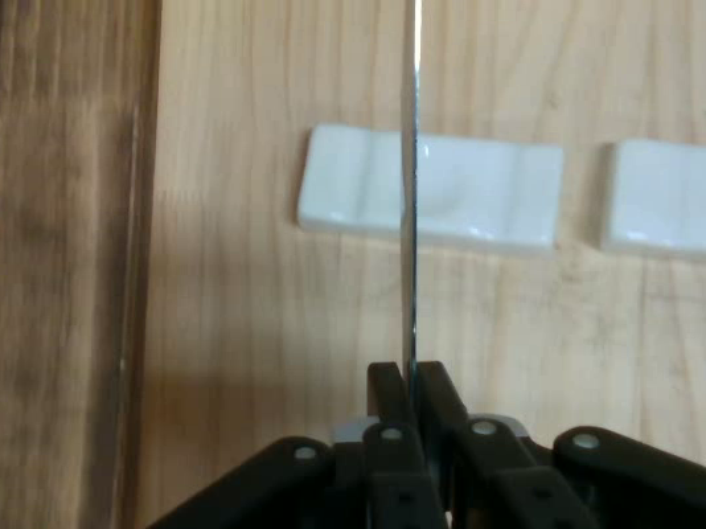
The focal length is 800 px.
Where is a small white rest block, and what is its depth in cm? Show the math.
Location: (657, 188)
Edges: (654, 251), (660, 142)
Size in the image = sqrt((660 - 654)**2 + (251 - 142)**2) = 109 px
True size ~ 4.3 cm
Distance from the camera = focal length * true size / size in the image = 800 * 4.3 / 109 = 31.6 cm
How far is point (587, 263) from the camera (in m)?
0.328
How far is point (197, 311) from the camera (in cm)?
35.4
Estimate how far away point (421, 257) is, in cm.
34.0
